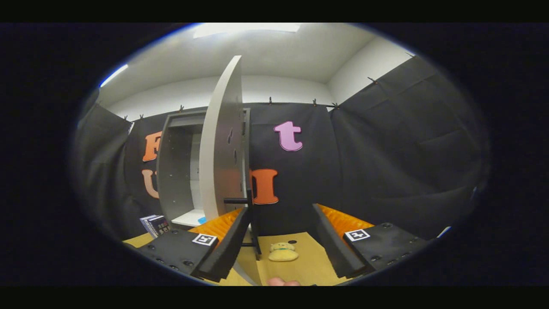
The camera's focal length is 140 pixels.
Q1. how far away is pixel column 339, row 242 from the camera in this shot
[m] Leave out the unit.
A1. 0.066

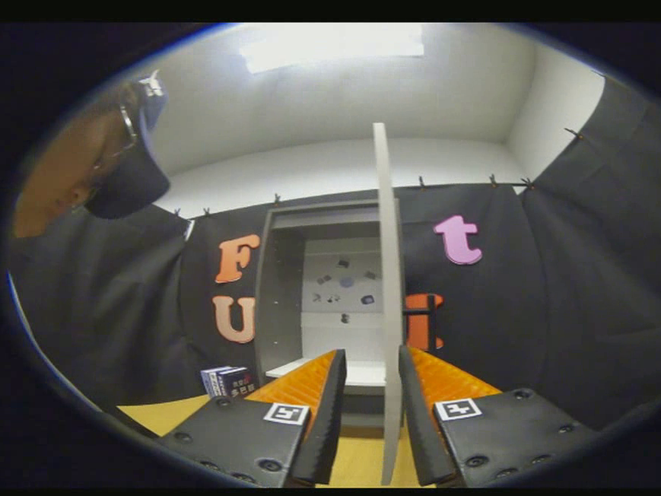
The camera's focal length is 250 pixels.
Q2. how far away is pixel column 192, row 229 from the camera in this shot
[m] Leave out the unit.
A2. 1.489

